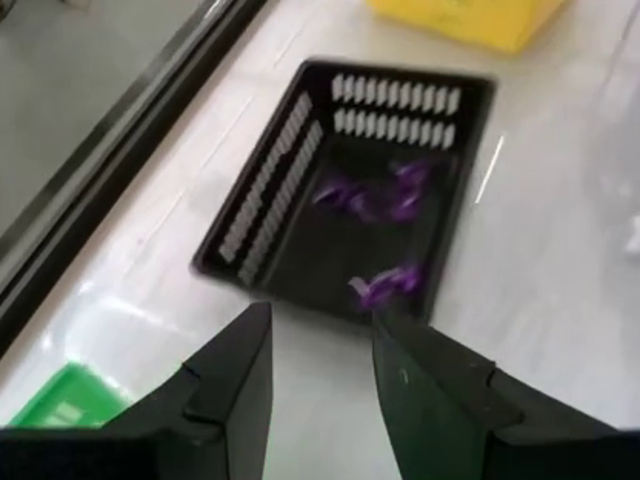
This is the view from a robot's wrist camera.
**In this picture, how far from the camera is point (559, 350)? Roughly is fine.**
0.24 m

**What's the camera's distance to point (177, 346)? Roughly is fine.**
0.27 m

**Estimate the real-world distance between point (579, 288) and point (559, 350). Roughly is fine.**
0.04 m

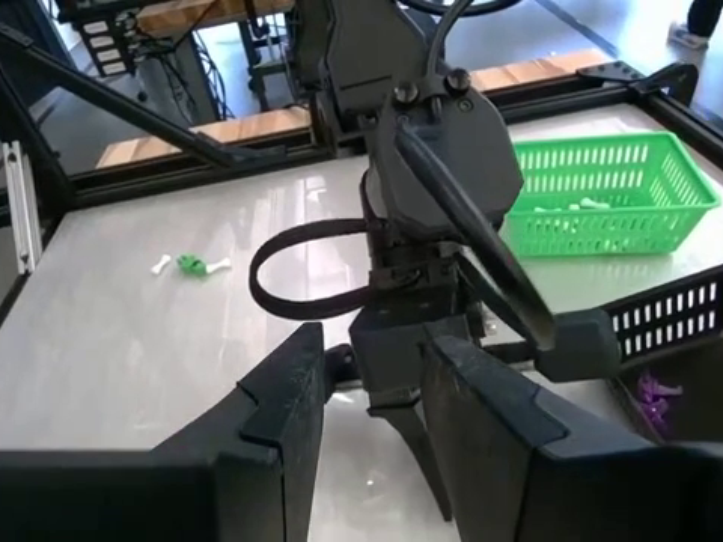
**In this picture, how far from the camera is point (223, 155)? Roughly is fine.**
0.59 m

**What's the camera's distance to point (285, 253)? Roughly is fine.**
0.48 m

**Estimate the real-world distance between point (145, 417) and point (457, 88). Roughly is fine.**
0.32 m

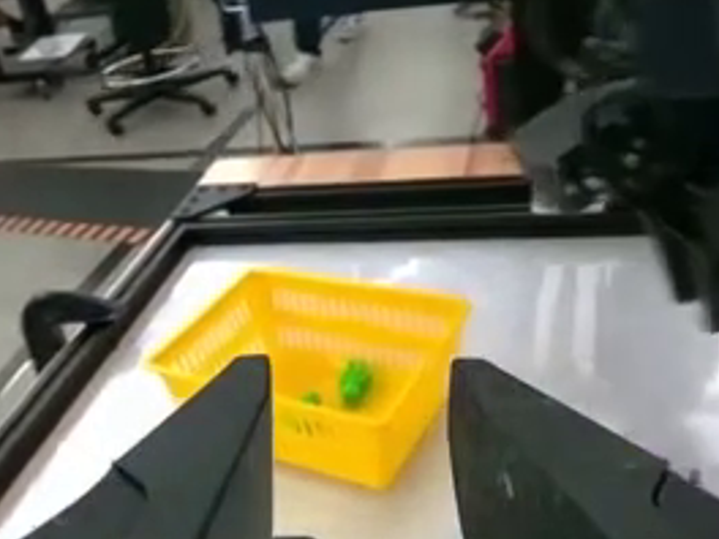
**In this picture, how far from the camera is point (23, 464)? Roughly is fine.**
0.51 m

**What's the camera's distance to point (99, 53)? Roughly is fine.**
4.36 m

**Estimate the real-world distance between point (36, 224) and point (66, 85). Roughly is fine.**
1.64 m

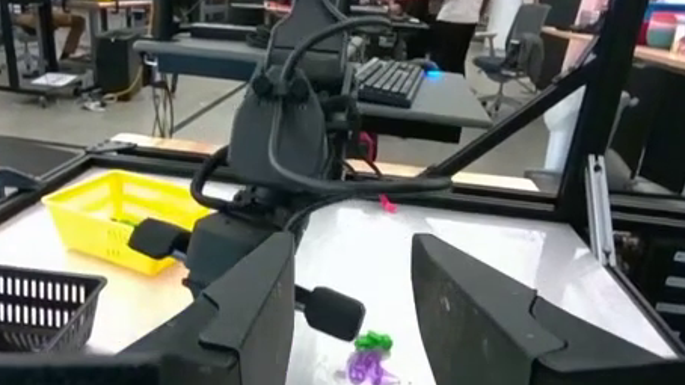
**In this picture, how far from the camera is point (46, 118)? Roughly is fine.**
3.54 m

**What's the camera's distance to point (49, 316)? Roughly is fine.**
0.39 m

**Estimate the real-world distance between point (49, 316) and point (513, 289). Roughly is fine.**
0.42 m

